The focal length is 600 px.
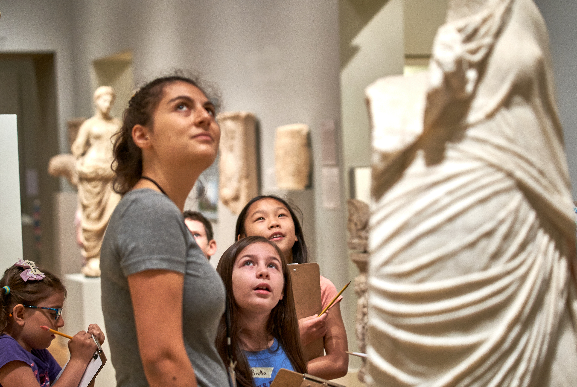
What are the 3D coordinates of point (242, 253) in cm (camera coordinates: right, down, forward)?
(-18, 23, 228)

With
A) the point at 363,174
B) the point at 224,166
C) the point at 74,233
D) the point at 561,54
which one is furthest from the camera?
the point at 74,233

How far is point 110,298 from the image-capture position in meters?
1.63

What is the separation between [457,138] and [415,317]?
495 millimetres

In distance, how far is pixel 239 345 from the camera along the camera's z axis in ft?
7.23

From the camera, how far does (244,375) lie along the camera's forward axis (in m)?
2.11

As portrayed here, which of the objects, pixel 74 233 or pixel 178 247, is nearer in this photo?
pixel 178 247

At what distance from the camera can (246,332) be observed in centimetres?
226

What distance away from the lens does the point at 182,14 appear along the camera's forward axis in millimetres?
8461

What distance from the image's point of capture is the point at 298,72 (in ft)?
22.3

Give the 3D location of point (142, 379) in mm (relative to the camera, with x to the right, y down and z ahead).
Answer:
(-394, 501, 1610)

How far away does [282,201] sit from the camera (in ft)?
9.77

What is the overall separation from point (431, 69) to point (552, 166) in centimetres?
45

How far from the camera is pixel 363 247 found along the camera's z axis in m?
5.52

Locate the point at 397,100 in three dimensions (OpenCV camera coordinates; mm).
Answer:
(306, -260, 1672)

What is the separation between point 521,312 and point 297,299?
111 cm

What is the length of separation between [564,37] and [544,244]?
387 cm

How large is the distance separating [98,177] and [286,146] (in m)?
2.86

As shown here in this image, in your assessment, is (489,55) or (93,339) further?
(93,339)

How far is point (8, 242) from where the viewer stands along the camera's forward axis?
122 inches

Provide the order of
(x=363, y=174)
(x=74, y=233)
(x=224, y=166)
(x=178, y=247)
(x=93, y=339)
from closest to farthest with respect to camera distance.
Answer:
(x=178, y=247) < (x=93, y=339) < (x=363, y=174) < (x=224, y=166) < (x=74, y=233)

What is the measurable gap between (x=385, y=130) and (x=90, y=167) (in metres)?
6.95

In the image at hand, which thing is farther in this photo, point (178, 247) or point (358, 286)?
point (358, 286)
